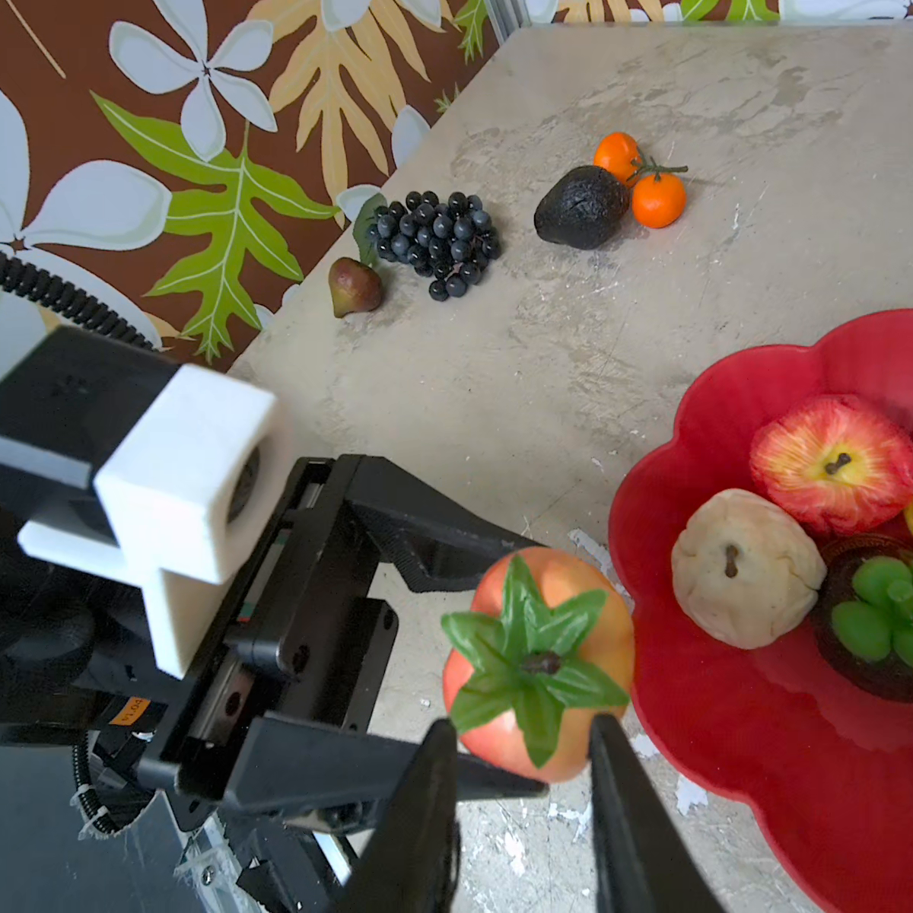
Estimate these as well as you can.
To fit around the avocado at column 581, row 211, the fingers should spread 6.0 cm.
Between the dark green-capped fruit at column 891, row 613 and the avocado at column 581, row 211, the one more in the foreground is the dark green-capped fruit.
